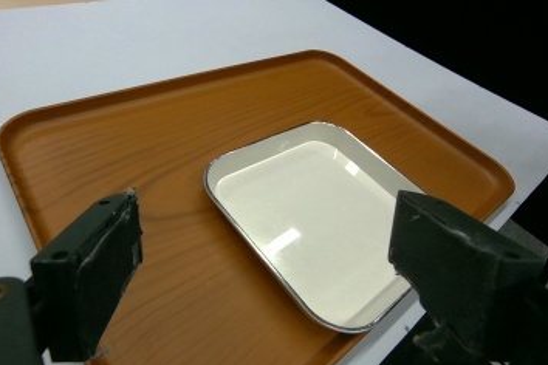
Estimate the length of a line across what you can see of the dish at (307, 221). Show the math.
True size ≈ 15.2 cm
Opposite edges: (268, 137), (401, 298)
Apparent size = sqrt((401 - 268)^2 + (298 - 137)^2) = 209 px
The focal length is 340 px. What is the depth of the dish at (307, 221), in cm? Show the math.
Distance = focal length * true size / apparent size = 340 * 15.2 / 209 = 24.7 cm
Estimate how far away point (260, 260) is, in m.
0.22
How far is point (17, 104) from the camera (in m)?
0.28
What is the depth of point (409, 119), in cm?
36.4
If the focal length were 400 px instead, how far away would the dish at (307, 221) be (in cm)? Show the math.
Distance = focal length * true size / apparent size = 400 * 15.2 / 209 = 29.1 cm
